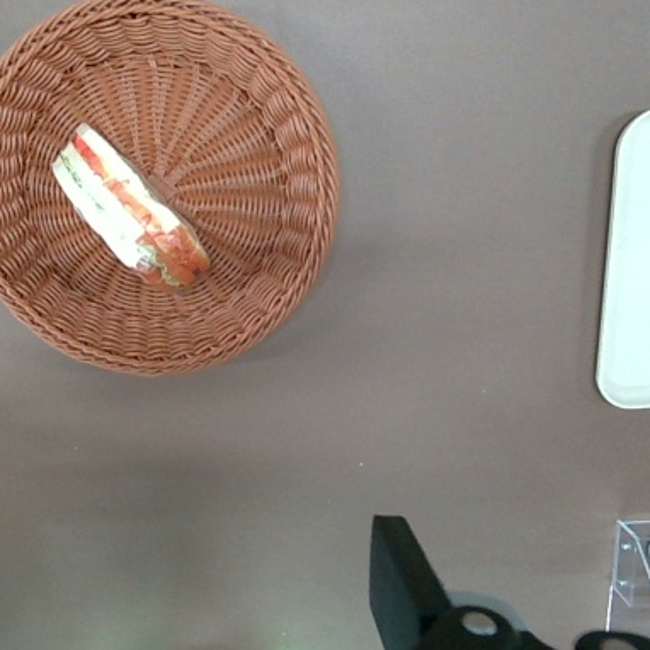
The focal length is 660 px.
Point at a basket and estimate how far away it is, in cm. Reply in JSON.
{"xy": [189, 92], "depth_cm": 53.0}
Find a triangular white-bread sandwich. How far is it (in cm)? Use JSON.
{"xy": [145, 233], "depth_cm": 45.0}
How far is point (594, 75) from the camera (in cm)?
52.6
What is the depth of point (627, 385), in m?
0.602
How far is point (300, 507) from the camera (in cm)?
64.8
